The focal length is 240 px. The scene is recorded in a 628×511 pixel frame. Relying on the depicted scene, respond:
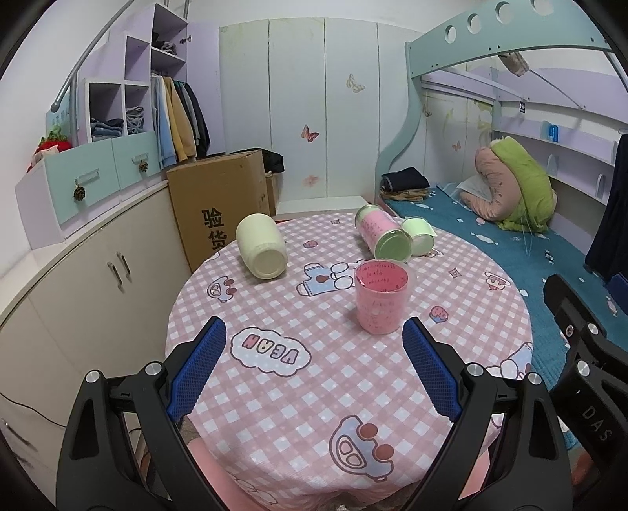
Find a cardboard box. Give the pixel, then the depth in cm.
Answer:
[219,204], 106.2 cm

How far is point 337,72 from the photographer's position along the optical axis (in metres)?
1.344

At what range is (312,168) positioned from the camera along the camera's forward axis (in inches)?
66.62

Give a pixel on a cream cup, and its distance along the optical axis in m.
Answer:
[261, 251], 0.339 m

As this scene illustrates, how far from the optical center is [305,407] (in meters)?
0.189

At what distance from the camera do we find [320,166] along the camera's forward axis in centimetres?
168.9

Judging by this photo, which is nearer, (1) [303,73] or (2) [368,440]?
(2) [368,440]

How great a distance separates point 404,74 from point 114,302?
7.045 ft

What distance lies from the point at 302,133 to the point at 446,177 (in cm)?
121.9

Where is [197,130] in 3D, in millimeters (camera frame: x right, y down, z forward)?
(-744, -780, 1271)

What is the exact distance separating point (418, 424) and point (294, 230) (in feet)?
1.477

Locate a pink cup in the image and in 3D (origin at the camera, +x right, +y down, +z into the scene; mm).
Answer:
(380,296), at (65, 43, 231)

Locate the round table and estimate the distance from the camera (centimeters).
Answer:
(314,377), 22.0 centimeters

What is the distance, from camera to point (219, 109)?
136.9 cm

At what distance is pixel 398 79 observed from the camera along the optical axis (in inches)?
53.68

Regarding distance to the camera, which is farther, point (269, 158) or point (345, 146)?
point (345, 146)

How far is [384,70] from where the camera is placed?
1331 mm

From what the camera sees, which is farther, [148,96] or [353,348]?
[148,96]

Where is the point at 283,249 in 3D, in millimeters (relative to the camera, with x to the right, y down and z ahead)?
(-45, -6, 358)

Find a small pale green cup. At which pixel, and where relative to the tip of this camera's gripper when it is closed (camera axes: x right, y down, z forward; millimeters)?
[419,236], offset (179, -64, 253)

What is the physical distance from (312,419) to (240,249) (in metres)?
0.276

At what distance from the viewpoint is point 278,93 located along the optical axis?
1.402 m
